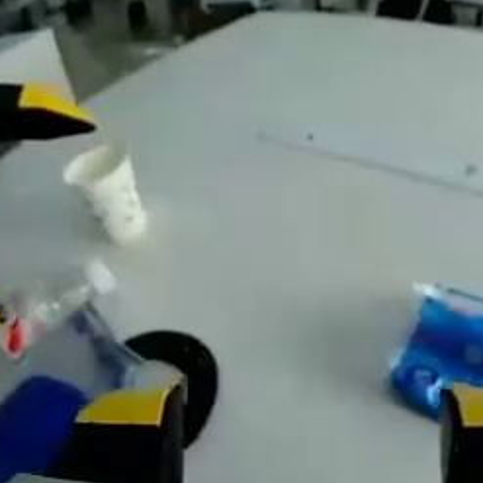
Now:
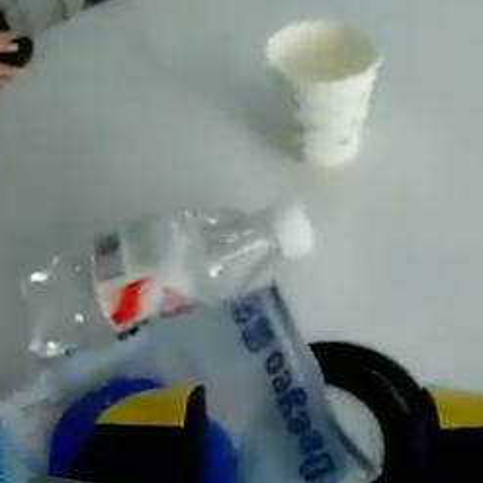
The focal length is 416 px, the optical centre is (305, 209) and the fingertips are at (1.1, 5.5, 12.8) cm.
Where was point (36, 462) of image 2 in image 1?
out of view
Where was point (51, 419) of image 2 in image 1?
out of view
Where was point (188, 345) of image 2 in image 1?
[51, 351]
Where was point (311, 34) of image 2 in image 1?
[90, 155]
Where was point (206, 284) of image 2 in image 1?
[54, 313]
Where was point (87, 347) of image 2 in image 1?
out of view
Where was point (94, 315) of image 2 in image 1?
out of view
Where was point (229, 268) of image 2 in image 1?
[65, 302]
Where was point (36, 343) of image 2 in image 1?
out of view
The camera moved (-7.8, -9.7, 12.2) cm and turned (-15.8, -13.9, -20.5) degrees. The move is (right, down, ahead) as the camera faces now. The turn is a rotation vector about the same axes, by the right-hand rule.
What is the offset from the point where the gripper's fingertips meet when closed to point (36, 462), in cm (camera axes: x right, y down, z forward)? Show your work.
Match in image 1: out of view, so can't triangulate
Depth ≈ 16.1 cm
Right of the camera ≈ -14.8 cm
Down from the camera ≈ 13.9 cm
Offset = (right, down, depth) − fingertips = (-14.8, 13.9, 16.1) − (1.1, 5.5, 12.8) = (-15.9, 8.4, 3.3) cm
Between the fingers? no
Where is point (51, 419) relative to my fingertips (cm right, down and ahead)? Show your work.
Match in image 1: out of view, so can't triangulate
Depth ≈ 17.5 cm
Right of the camera ≈ -13.9 cm
Down from the camera ≈ 11.5 cm
Offset = (right, down, depth) − fingertips = (-13.9, 11.5, 17.5) − (1.1, 5.5, 12.8) = (-15.0, 6.0, 4.7) cm
Between the fingers? no
